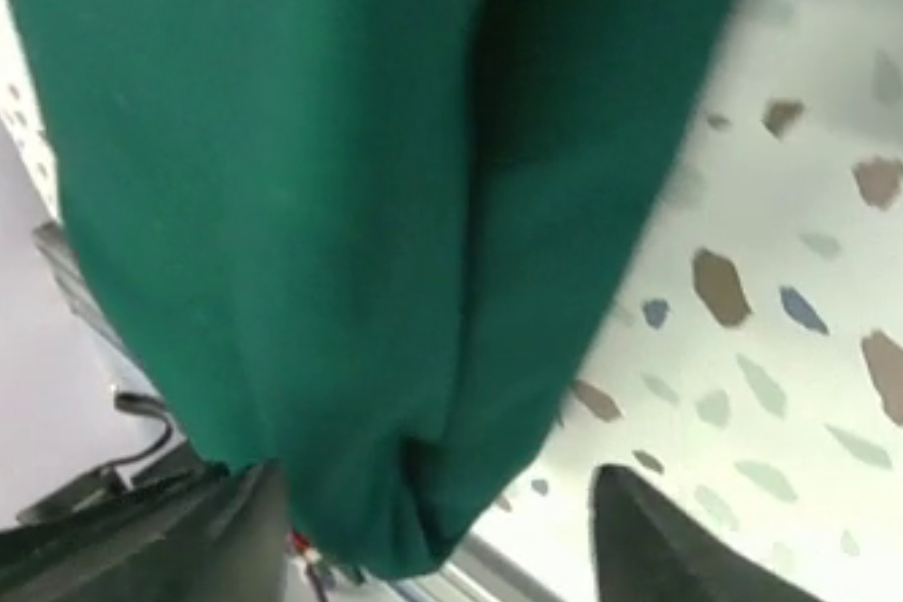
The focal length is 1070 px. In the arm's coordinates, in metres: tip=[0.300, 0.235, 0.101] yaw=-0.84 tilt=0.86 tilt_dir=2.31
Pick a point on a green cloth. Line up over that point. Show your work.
Green cloth: at (391, 161)
Going straight down, the gripper lands at: (836, 193)
Gap right in the picture ≈ -0.038 m
Gap up in the picture ≈ 0.021 m
Picture right, in the arm's axes = (cos(yaw), sin(yaw)) = (cos(-0.84), sin(-0.84)) = (0.667, -0.745)
Picture up, in the arm's axes = (-sin(yaw), cos(yaw)) = (0.745, 0.667)
Move = gap right · picture right + gap up · picture up = -0.038 · (0.667, -0.745) + 0.021 · (0.745, 0.667) = (-0.010, 0.042) m
Target = tip + move = (0.300, 0.235) + (-0.010, 0.042) = (0.290, 0.277) m
Length of the move = √((-0.010)² + 0.042²) = 0.043 m
Lined up before moving (within 0.02 m)? 0.043 ≥ 0.02, so no
